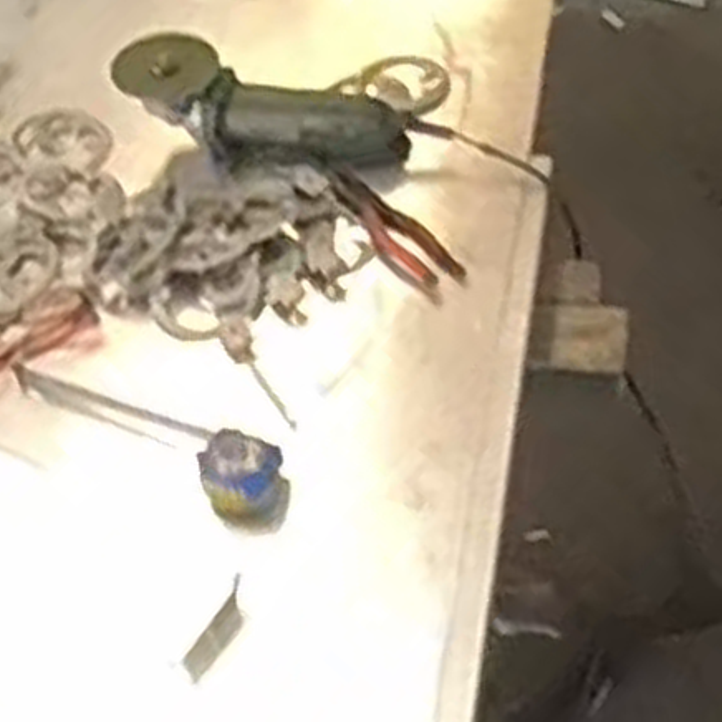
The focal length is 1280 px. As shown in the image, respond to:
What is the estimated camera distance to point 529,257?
1.153 metres

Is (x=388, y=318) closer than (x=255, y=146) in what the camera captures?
Yes

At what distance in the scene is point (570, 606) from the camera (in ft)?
5.320

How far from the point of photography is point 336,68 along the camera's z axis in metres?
1.398

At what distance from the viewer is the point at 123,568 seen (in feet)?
3.275

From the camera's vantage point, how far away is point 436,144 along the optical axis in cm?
123.5

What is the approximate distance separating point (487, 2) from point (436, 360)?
498 millimetres

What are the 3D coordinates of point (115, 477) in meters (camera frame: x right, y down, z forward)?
(-0.196, 0.094, 1.047)

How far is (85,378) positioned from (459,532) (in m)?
0.356

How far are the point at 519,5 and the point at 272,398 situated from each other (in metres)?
0.564

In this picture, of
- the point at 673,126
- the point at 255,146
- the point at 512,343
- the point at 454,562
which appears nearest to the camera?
the point at 454,562

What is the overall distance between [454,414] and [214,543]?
219 millimetres

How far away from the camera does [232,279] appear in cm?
116.5

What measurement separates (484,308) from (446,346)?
50 millimetres

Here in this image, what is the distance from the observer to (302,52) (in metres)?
1.411

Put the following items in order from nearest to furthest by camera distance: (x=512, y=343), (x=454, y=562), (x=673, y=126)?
1. (x=454, y=562)
2. (x=512, y=343)
3. (x=673, y=126)

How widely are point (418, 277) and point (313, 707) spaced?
401 mm

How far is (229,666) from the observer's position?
949mm

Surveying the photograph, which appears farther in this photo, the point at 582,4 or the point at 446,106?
the point at 582,4

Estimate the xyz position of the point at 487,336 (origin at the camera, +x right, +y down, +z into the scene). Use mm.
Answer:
(109, -21, 1093)

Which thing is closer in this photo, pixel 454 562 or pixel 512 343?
pixel 454 562

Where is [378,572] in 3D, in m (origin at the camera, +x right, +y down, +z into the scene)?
(0.014, 0.161, 0.977)

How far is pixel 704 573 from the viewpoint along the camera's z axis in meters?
1.606
